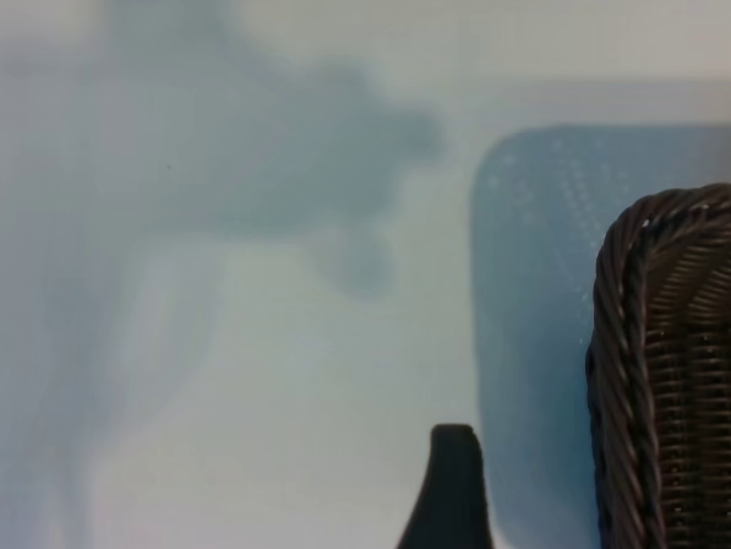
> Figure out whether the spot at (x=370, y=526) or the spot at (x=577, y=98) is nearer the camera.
The spot at (x=370, y=526).
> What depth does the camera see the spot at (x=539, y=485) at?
10.1 inches.
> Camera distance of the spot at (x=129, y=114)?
10.7 inches.
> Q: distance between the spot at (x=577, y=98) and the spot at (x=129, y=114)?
7.8 inches.
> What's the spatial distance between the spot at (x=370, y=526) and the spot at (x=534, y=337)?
3.9 inches.
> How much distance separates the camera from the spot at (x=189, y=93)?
10.9 inches.
